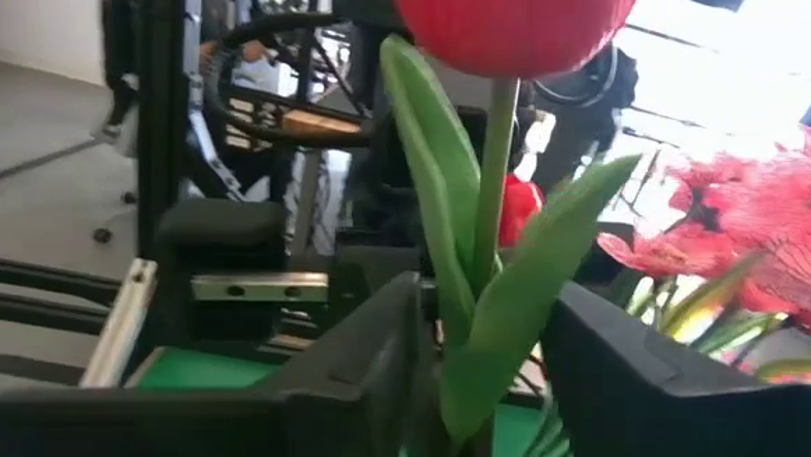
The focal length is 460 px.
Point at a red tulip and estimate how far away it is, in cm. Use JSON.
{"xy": [519, 24], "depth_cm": 6.9}
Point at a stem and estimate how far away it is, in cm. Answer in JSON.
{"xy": [504, 98], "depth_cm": 8.6}
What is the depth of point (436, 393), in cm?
12.4
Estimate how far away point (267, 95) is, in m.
1.575
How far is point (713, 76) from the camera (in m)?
4.111
